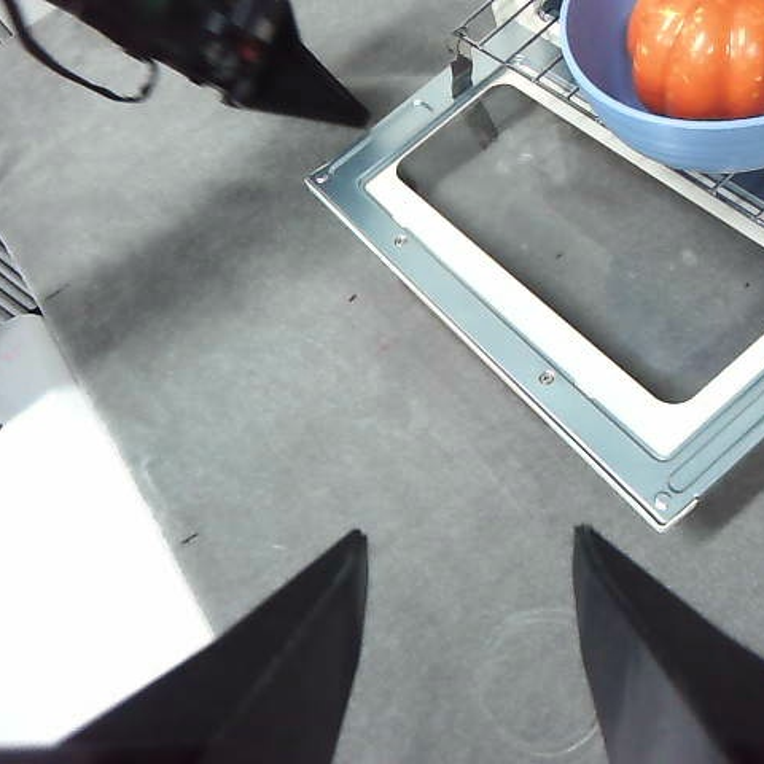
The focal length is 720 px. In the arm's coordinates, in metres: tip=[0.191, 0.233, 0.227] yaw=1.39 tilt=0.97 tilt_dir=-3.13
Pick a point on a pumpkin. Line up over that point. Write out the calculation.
Pumpkin: at (736, 53)
Going straight down, the gripper lands at: (601, 721)
Offset right in the image ≈ 0.084 m
Offset up in the image ≈ 0.204 m
Image right, in the arm's axes = (cos(yaw), sin(yaw)) = (cos(1.39), sin(1.39)) = (0.180, 0.984)
Image up, in the arm's axes = (-sin(yaw), cos(yaw)) = (-0.984, 0.180)
Move = offset right × image right + offset up × image up = 0.084 × (0.180, 0.984) + 0.204 × (-0.984, 0.180) = (-0.186, 0.119) m
New position = tip + move = (0.191, 0.233) + (-0.186, 0.119) = (0.005, 0.352) m
Distance to move = √((-0.186)² + 0.119²) = 0.221 m
Already lined up (within 0.02 m)? 0.221 ≥ 0.02, so no
